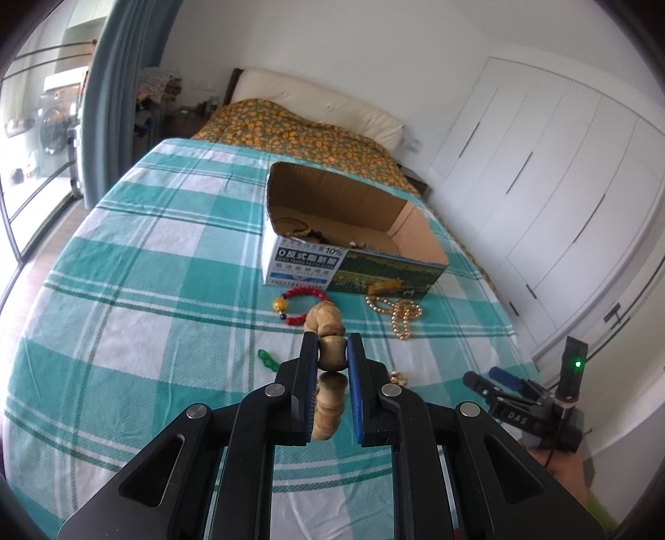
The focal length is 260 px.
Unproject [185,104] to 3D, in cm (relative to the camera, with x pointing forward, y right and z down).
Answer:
(172.5, -135.1, -160.7)

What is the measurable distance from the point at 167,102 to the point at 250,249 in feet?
7.440

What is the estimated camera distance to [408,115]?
7.430 ft

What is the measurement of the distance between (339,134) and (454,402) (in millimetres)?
2242

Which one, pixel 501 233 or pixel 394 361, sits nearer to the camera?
pixel 394 361

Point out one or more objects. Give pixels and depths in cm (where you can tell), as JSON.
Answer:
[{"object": "bed", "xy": [124, 270], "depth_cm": 24.4}, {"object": "wooden bead bracelet", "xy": [328, 332]}, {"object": "cardboard box", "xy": [353, 248]}]

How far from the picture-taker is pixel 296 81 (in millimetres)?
1757

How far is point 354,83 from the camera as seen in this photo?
194.5 centimetres

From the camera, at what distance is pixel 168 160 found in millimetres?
459

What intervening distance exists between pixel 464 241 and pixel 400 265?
2273mm

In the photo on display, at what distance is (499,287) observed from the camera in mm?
1842

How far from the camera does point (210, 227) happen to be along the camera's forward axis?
36.0 cm

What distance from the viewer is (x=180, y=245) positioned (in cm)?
31.2

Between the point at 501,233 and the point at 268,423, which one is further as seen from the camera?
the point at 501,233

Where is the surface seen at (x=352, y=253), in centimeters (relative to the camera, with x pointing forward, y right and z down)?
(31.2, 2.7, -2.7)

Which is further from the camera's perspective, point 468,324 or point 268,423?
point 468,324

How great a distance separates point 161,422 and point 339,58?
8.718 feet

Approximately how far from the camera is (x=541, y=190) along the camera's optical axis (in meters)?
1.472
